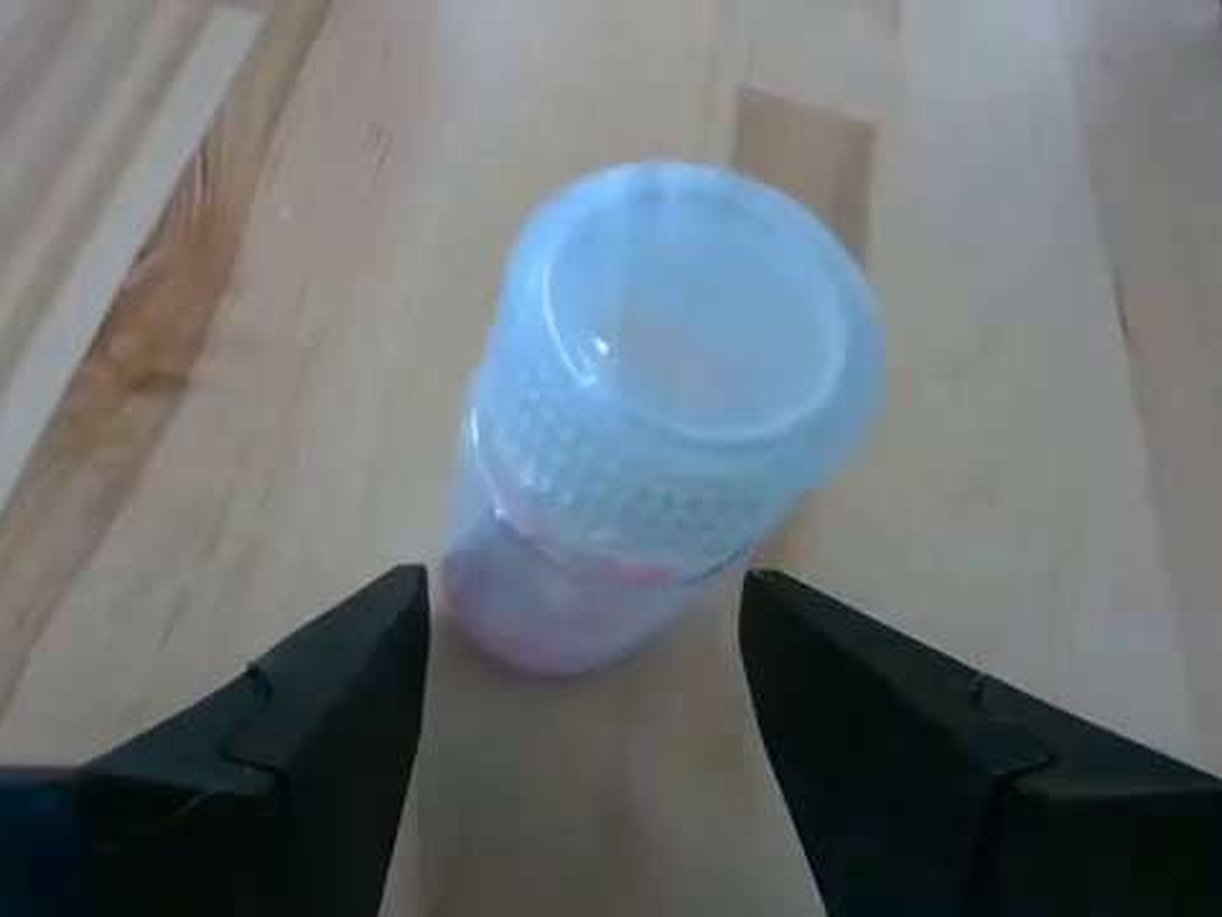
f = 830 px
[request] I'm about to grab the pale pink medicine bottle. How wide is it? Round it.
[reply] 3 centimetres
